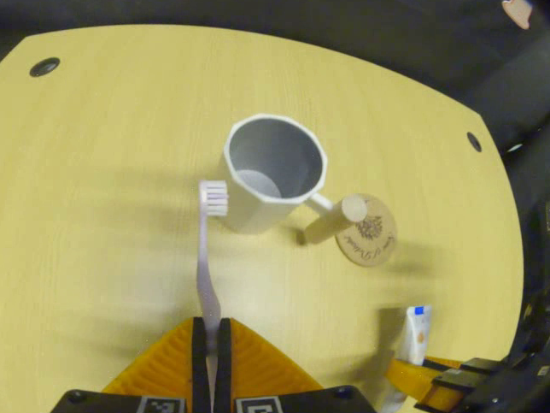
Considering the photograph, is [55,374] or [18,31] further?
[18,31]

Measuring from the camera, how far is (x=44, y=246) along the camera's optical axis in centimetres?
19.6

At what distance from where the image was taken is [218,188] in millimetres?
149

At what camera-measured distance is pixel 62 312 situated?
0.179m

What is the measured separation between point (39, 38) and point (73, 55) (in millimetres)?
189

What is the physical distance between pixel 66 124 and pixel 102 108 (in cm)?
5.5

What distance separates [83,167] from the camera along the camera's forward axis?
0.796 ft

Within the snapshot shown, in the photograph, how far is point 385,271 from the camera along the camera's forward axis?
1.022ft

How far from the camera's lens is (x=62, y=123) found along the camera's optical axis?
25.3 centimetres

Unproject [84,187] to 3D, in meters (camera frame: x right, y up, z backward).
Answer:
(-0.200, 0.023, -0.235)

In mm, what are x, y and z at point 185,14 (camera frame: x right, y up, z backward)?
(-147, 445, -398)

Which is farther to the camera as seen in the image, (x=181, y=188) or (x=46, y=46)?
(x=46, y=46)

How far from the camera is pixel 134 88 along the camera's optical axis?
0.999ft

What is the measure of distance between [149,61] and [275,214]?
348 millimetres

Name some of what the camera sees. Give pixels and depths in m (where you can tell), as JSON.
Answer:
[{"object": "yellow wooden desktop", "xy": [67, 234], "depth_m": 0.210}, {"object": "pale toothbrush", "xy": [207, 292], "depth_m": 0.132}, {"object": "round cork coaster", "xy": [370, 232], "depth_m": 0.321}, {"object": "grey cup", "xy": [273, 183], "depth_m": 0.286}, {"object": "toothpaste", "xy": [412, 337]}]

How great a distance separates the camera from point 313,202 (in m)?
0.218

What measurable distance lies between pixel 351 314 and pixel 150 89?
411mm

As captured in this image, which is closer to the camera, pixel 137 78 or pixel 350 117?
pixel 137 78
